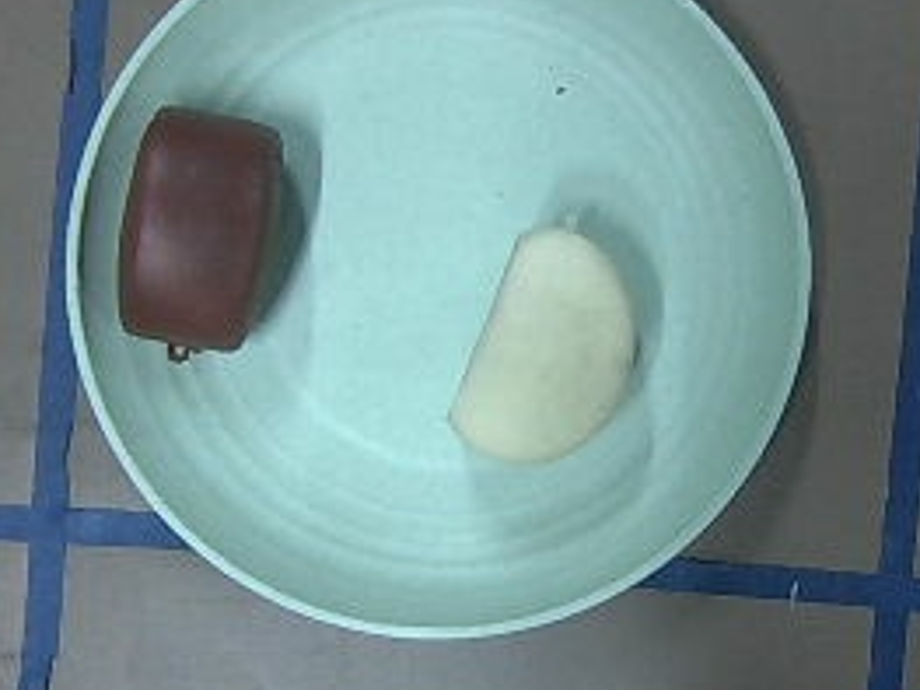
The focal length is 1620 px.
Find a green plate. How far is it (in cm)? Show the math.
Location: (473, 75)
Edge pixels: (68, 267), (809, 267)
Size in pixels = 809 − 68 = 741 px
True size ≈ 20.0 cm
Depth = focal length × true size / size in pixels = 1620 × 20.0 / 741 = 43.7 cm
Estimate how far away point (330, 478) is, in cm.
45.9
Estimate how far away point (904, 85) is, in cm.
46.7
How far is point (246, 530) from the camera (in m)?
0.449
